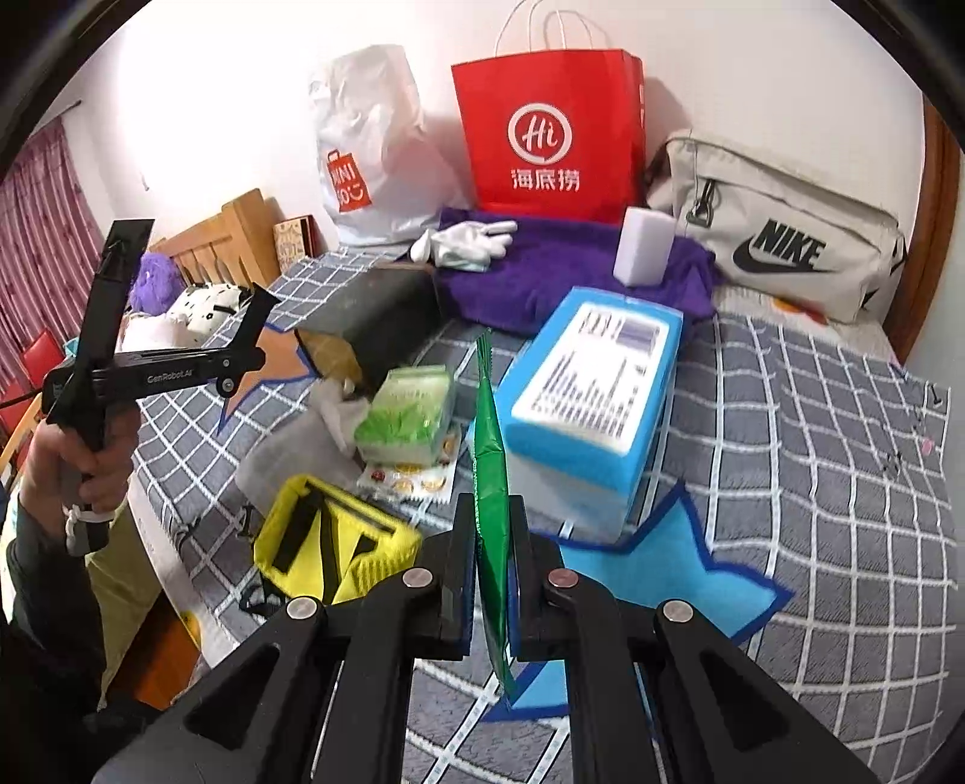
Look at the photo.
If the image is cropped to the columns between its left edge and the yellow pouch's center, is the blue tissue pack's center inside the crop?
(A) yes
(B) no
B
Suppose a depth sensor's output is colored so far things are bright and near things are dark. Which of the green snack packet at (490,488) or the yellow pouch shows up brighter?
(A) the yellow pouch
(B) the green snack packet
A
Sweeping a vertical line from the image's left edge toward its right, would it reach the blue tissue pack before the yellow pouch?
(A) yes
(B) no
B
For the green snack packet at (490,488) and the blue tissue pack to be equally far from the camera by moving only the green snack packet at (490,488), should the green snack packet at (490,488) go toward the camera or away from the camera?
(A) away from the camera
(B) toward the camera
A
